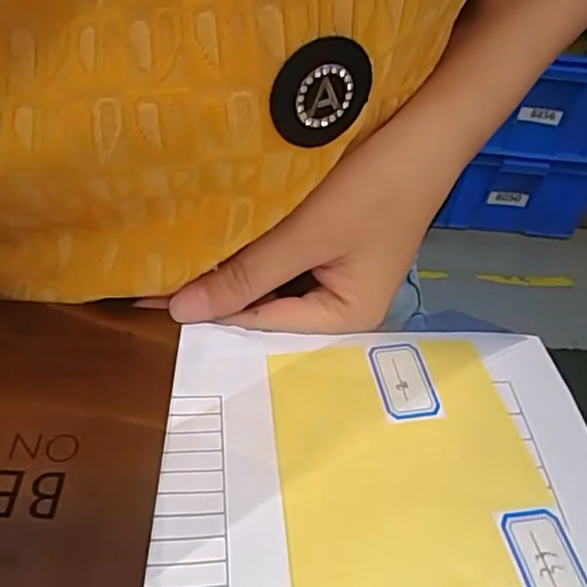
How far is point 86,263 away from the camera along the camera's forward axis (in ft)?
0.753

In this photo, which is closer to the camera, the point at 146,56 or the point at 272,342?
the point at 146,56

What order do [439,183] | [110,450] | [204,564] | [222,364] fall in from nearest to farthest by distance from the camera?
[204,564] < [110,450] < [222,364] < [439,183]

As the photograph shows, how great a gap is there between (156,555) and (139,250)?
105mm

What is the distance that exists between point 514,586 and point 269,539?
0.069 meters

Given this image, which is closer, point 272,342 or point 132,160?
point 132,160

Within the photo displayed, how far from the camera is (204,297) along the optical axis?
0.231 metres

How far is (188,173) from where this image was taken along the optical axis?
0.196 metres

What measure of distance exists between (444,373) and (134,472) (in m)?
0.112

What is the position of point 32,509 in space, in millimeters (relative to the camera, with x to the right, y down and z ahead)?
(-75, 62, 176)

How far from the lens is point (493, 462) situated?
0.204m

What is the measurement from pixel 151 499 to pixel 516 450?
119mm

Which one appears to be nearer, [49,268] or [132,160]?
[132,160]

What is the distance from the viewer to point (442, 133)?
0.798 ft

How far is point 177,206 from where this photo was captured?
0.219 metres

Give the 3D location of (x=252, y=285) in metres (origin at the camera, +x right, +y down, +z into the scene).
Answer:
(-0.015, -0.003, 0.230)

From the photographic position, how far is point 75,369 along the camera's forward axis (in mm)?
214

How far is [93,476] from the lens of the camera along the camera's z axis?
184 mm

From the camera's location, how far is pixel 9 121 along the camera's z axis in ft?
0.607

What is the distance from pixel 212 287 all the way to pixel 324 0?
0.358ft

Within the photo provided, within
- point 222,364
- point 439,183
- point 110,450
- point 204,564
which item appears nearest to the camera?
point 204,564

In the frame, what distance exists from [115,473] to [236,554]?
44mm

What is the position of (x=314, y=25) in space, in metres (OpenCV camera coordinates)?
(0.006, -0.074, 0.168)
